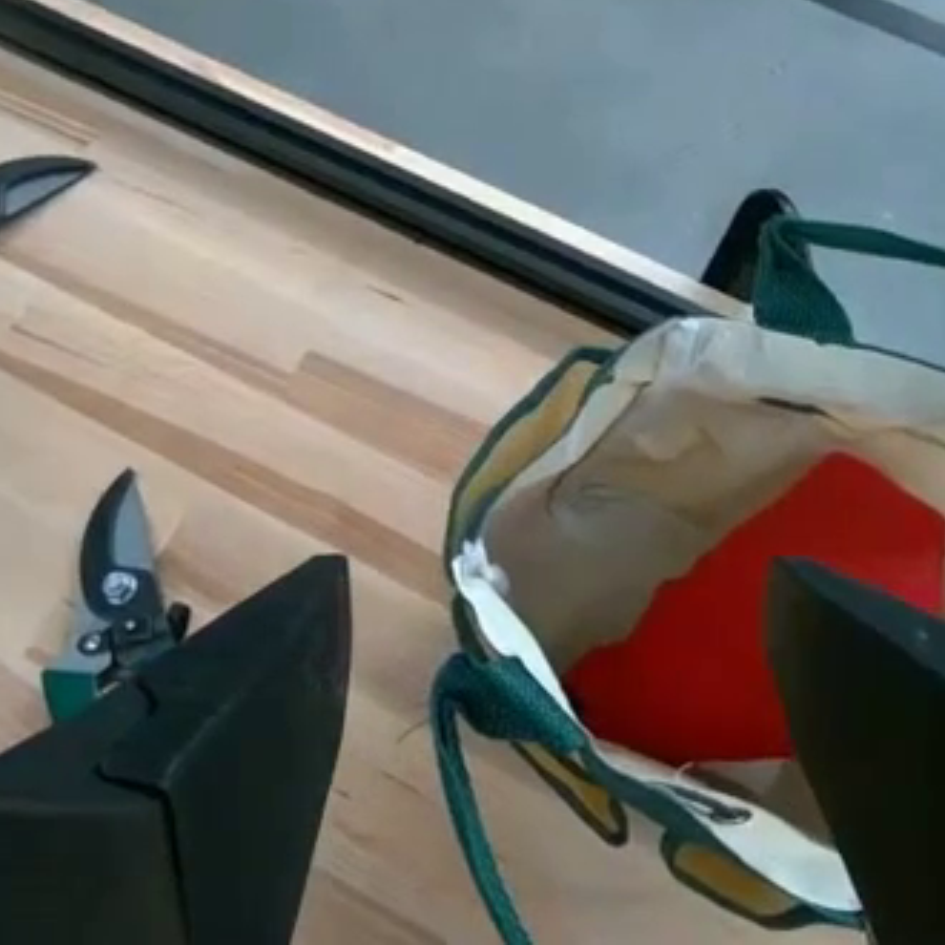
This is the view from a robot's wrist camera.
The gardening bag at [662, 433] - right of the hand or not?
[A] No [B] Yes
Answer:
[B] Yes
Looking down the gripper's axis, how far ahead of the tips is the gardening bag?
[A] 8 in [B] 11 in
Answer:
[A] 8 in
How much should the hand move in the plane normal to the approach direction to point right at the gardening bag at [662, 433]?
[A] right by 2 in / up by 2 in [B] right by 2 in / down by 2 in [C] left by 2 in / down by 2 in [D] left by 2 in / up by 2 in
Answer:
[B] right by 2 in / down by 2 in
